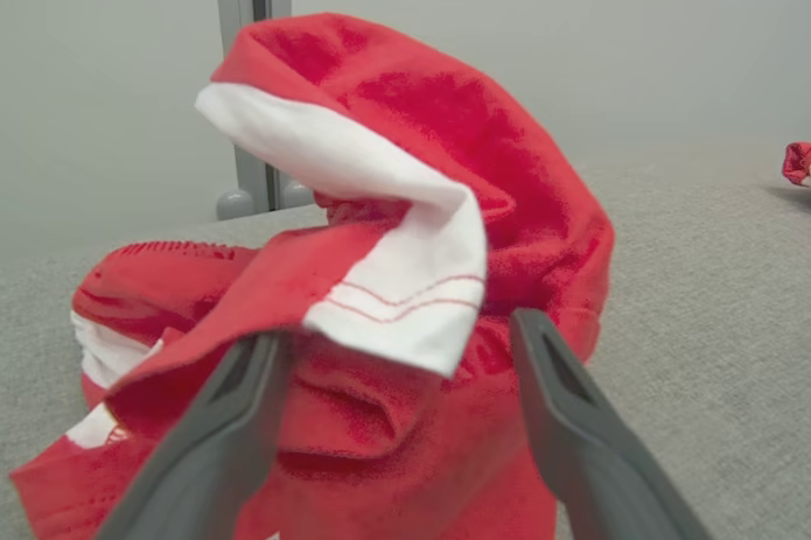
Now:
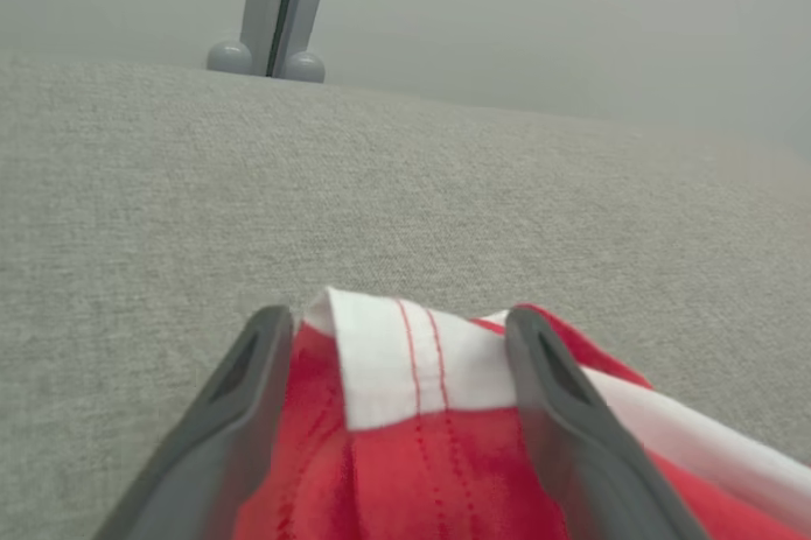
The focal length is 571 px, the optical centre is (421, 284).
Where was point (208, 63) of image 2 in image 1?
[217, 214]
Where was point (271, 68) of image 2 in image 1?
[271, 203]
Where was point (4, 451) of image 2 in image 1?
hidden
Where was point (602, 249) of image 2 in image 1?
hidden
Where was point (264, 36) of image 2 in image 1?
[257, 180]
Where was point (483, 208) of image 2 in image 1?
hidden
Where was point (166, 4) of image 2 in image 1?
[171, 179]
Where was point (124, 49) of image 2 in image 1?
[147, 224]
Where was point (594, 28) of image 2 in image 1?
[541, 84]
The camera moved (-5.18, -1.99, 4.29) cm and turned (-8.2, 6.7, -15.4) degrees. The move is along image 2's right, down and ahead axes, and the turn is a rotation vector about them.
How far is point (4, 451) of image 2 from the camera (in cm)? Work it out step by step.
In image 1: hidden, so can't triangulate
Estimated depth: about 10.3 cm
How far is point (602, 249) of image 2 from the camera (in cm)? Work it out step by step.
In image 1: hidden, so can't triangulate
Estimated depth: about 22.6 cm
